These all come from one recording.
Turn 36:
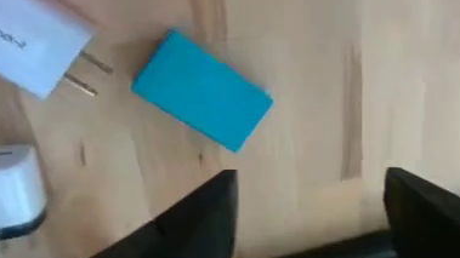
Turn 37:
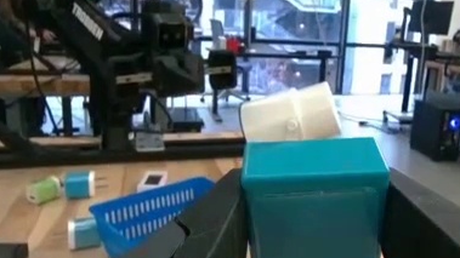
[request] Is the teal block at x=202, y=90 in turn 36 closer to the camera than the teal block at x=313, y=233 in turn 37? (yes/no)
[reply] No
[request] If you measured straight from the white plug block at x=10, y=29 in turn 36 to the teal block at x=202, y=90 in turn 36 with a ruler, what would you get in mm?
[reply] 83 mm
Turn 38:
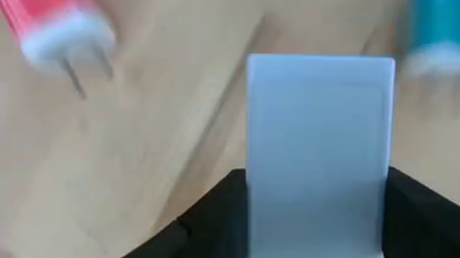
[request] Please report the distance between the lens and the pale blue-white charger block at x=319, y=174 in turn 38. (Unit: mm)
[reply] 93 mm
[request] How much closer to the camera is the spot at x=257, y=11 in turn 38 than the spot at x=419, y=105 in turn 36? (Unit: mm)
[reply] 72 mm
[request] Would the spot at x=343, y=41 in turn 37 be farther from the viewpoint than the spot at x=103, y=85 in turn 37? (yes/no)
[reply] Yes
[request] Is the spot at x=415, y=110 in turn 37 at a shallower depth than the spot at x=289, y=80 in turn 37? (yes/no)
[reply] Yes
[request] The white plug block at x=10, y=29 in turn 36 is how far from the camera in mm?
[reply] 167 mm
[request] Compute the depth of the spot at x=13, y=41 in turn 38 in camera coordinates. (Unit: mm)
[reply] 183 mm
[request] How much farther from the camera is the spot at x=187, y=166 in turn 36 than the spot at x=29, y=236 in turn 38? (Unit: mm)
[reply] 51 mm
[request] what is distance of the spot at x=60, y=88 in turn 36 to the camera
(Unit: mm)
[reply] 203 mm
